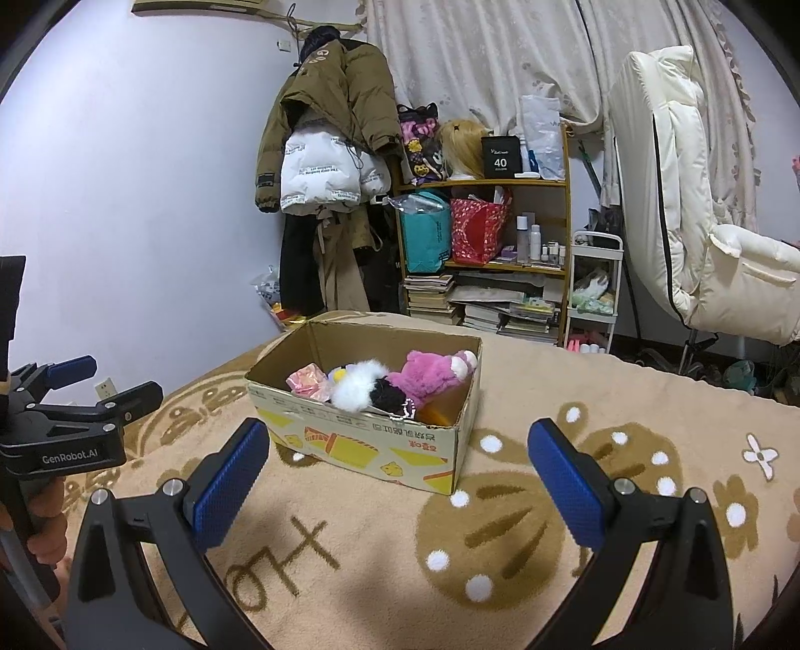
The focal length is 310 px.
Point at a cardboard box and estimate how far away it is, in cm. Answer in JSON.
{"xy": [406, 452], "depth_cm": 27.0}
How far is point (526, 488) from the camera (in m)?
0.279
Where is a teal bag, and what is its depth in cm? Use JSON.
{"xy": [426, 233], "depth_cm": 114.0}
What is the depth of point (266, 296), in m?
1.291
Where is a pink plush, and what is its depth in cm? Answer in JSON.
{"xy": [426, 375], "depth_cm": 26.8}
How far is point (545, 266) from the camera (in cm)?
103.6
